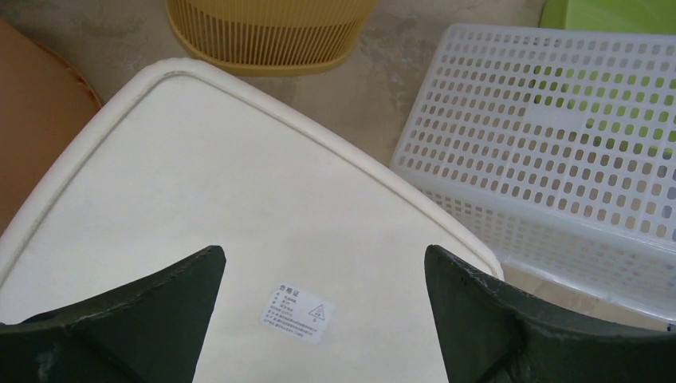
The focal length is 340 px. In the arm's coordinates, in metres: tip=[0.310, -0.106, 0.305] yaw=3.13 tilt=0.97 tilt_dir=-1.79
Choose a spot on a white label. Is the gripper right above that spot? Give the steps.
White label: at (296, 313)
Going straight down, the gripper lands at: (289, 241)
Error right in the image: about 0.007 m
Error up in the image: about -0.051 m
Image right, in the arm's axes = (cos(yaw), sin(yaw)) = (cos(3.13), sin(3.13)) = (-1.000, 0.012)
Image up, in the arm's axes = (-sin(yaw), cos(yaw)) = (-0.012, -1.000)
Move = error right * image right + error up * image up = 0.007 * (-1.000, 0.012) + (-0.051) * (-0.012, -1.000) = (-0.006, 0.051) m
Goal = tip + move = (0.310, -0.106) + (-0.006, 0.051) = (0.304, -0.055) m
Length of the move = sqrt((-0.006)^2 + 0.051^2) = 0.051 m
Lined up (within 0.02 m)? 0.051 >= 0.02, so no
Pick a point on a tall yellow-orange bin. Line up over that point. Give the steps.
Tall yellow-orange bin: at (261, 37)
Going straight down, the gripper lands at: (289, 241)
Error right in the image: about -0.017 m
Error up in the image: about 0.206 m
Image right, in the arm's axes = (cos(yaw), sin(yaw)) = (cos(3.13), sin(3.13)) = (-1.000, 0.012)
Image up, in the arm's axes = (-sin(yaw), cos(yaw)) = (-0.012, -1.000)
Move = error right * image right + error up * image up = -0.017 * (-1.000, 0.012) + 0.206 * (-0.012, -1.000) = (0.015, -0.206) m
Goal = tip + move = (0.310, -0.106) + (0.015, -0.206) = (0.325, -0.312) m
Length of the move = sqrt(0.015^2 + (-0.206)^2) = 0.207 m
Already lined up (within 0.02 m)? 0.207 >= 0.02, so no
